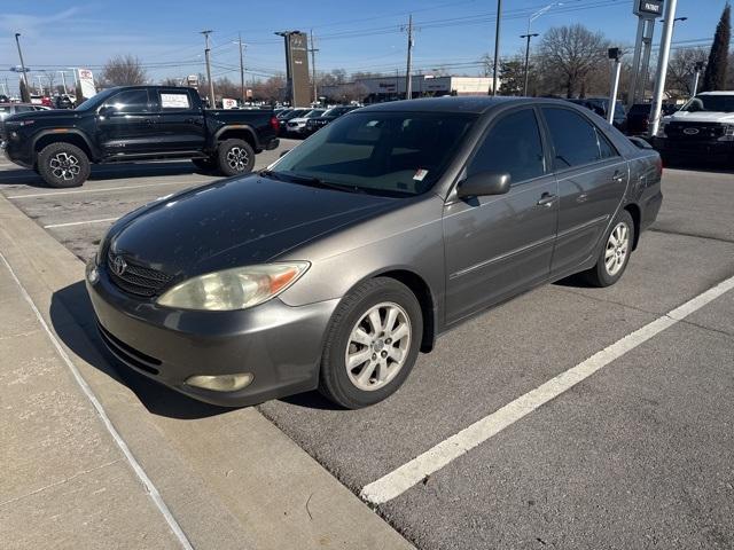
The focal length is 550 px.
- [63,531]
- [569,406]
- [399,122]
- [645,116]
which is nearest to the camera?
[63,531]

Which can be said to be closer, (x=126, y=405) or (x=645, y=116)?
(x=126, y=405)

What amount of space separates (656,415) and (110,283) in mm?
3012

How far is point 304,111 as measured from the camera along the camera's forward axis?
2959cm

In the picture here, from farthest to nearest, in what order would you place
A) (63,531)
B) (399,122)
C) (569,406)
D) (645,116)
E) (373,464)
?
(645,116), (399,122), (569,406), (373,464), (63,531)

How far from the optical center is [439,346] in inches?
148

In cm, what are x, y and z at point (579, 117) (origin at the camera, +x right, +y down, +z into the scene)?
(172, -127, 446)

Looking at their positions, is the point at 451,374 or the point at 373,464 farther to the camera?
the point at 451,374

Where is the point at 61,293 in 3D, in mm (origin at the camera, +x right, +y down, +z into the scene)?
(-2580, 160, 4660)

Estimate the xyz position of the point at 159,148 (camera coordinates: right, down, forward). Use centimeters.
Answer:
(-429, -263, 1145)

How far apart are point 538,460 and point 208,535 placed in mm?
1488

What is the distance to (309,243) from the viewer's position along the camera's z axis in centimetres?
265

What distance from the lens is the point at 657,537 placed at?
2.11m

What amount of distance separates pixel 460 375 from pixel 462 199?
1060mm

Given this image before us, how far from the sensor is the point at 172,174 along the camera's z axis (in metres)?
13.0

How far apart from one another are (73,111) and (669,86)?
3340 inches

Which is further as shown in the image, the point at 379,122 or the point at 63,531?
the point at 379,122

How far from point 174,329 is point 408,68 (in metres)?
51.9

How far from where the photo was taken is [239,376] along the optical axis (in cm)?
252

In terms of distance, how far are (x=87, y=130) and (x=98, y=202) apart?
7.45 feet

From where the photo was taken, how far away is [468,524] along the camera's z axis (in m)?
2.19

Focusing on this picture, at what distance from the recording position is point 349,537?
7.00 ft

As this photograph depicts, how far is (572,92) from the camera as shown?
73562 mm
